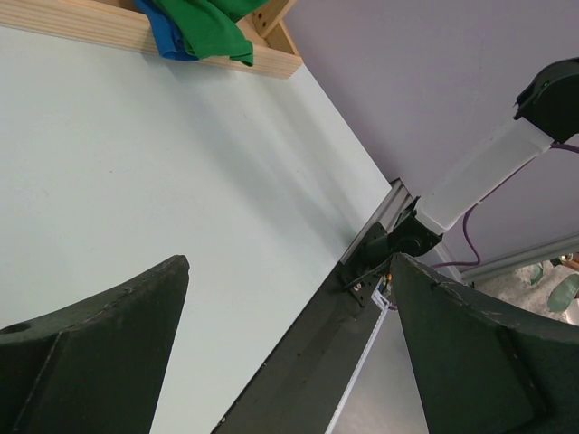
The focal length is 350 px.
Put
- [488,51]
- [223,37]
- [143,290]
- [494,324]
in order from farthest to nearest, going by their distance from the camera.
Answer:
[488,51], [223,37], [143,290], [494,324]

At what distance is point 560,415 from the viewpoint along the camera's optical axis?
0.060 meters

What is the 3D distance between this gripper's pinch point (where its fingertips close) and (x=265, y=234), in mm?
367

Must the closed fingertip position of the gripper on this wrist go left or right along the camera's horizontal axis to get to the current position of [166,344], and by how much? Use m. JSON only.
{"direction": "left", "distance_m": 0.043}

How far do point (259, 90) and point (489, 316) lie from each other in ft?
2.085

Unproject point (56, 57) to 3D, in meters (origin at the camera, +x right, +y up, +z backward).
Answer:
(-0.278, 0.191, -0.411)

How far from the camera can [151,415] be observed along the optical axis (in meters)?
0.111

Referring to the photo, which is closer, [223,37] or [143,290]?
[143,290]

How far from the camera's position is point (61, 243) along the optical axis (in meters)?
0.336

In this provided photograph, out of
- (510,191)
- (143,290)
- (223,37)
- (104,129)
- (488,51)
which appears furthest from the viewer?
(510,191)

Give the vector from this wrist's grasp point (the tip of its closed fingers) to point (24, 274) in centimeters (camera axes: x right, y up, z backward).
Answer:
(-23.3, -3.0, -15.8)

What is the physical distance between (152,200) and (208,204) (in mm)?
75

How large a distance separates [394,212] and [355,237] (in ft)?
0.595

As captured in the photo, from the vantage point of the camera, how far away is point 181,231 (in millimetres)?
426

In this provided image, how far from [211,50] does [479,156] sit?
38.4cm

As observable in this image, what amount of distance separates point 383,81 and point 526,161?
17.92 inches

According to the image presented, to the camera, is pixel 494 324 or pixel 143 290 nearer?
pixel 494 324

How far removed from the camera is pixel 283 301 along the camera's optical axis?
485 mm

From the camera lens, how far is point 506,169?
0.434 m

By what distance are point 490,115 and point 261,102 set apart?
472 millimetres

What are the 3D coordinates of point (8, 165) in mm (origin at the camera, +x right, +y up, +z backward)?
(-270, 52, -333)

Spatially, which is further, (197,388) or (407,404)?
(407,404)

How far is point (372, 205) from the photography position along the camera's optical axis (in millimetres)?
749

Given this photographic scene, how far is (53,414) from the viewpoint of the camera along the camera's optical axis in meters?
0.069

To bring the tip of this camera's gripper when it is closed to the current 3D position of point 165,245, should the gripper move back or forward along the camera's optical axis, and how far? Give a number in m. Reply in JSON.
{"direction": "forward", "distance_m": 0.255}

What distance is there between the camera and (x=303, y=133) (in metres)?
0.690

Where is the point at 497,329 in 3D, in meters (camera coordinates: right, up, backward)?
(0.043, -0.023, -0.073)
